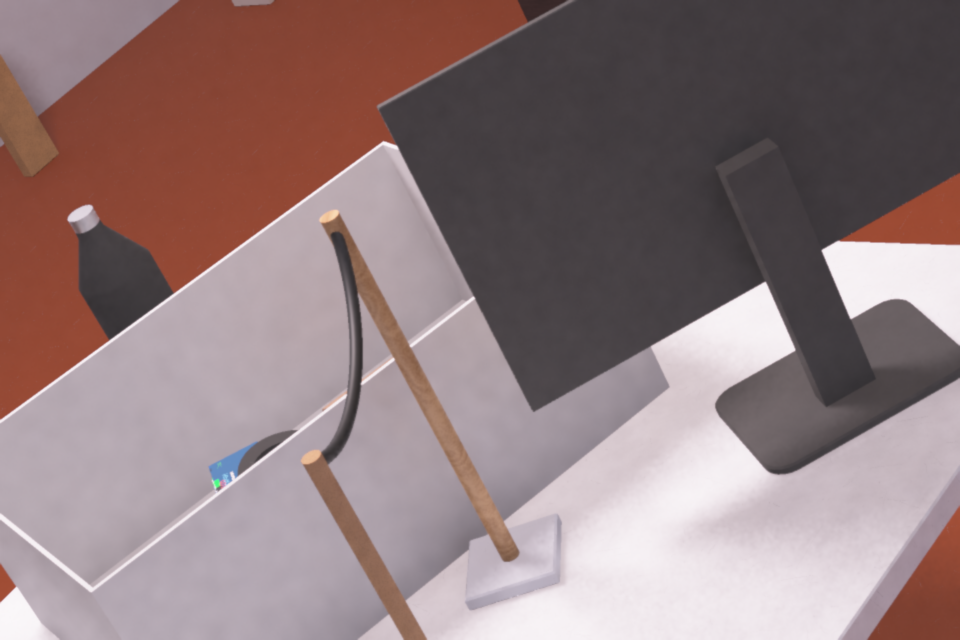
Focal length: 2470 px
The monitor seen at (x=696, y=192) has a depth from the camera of 2.24 m.
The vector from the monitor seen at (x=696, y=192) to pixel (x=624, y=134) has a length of 0.09 m.
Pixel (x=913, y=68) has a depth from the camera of 2.25 m.
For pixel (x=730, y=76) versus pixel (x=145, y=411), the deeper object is pixel (x=145, y=411).
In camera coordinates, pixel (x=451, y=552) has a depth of 2.40 m.
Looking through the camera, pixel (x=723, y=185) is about 2.24 m away.
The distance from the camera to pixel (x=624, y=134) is 2.20 m.
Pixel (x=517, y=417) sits 2.41 m from the camera.
